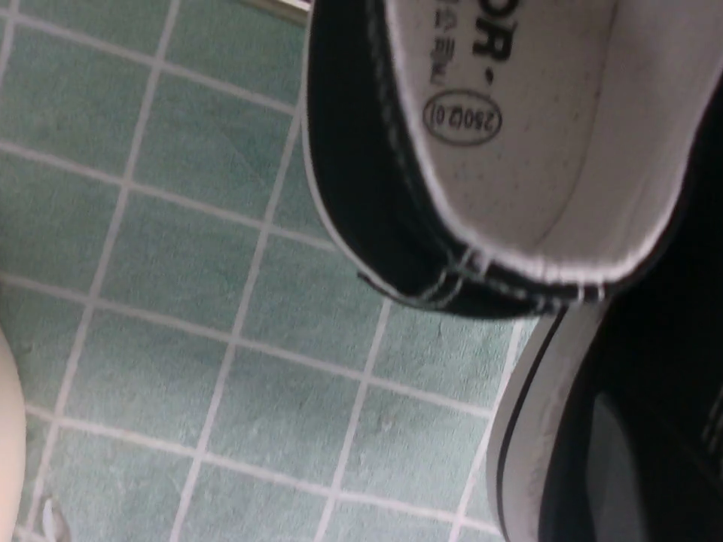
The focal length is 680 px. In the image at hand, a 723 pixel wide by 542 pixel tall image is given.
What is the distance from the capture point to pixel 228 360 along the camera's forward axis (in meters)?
0.239

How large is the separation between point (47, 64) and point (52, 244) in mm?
60

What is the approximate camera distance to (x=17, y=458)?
0.224 meters

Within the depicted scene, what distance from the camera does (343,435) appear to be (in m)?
0.243

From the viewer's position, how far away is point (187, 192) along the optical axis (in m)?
0.235

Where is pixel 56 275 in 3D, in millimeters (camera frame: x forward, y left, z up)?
(232, 103, -1)

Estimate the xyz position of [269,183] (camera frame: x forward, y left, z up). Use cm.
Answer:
(23.7, 3.2, 3.1)

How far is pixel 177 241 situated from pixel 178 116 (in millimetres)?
43

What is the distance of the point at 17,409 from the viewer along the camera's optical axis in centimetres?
22.5

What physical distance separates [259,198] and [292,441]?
0.087 meters

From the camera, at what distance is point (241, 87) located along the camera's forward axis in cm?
23.5

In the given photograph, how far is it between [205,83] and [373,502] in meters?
0.159

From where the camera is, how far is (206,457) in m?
0.239

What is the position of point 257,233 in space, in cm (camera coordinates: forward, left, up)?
(23.8, 3.6, 1.3)

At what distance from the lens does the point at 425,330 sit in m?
0.245

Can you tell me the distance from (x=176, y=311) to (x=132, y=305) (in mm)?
15

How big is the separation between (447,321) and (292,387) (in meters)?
0.060

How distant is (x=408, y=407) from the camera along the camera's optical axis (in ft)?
0.804
